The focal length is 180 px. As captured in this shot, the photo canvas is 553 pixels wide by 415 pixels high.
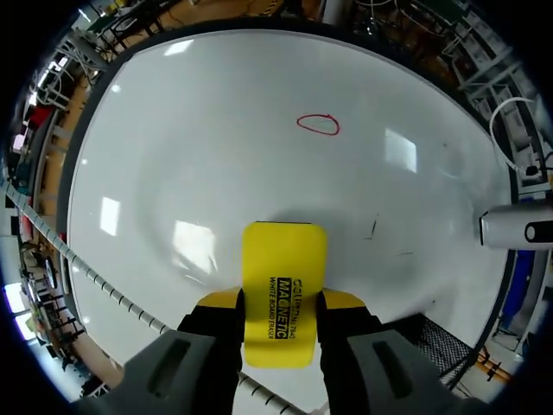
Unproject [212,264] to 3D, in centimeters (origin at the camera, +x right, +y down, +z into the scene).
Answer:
(-5.8, 4.5, 14.4)

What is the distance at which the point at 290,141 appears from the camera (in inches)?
5.87

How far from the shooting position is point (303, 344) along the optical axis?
9.0 centimetres

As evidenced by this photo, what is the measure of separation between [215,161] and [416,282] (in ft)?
0.759

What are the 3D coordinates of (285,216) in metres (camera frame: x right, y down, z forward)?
(0.003, 0.004, 0.146)

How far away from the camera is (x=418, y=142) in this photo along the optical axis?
0.149 metres

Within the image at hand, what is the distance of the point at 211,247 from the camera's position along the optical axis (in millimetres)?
145

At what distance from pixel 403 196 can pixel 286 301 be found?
142 millimetres

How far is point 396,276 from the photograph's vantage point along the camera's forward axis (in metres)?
0.142

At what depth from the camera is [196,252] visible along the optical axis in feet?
0.474

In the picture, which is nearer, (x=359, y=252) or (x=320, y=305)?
(x=320, y=305)

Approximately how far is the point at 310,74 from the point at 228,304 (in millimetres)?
214

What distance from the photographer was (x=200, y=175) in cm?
14.8

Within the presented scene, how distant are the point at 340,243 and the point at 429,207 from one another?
113 millimetres

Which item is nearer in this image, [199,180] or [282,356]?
[282,356]

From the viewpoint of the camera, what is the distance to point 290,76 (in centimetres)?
15.3

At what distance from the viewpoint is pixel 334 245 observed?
0.144 metres

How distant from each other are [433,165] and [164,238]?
11.50 inches

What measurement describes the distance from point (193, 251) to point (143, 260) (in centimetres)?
6.9

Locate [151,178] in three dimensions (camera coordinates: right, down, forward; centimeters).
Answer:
(-13.1, -3.4, 14.8)

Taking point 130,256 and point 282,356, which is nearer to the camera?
point 282,356
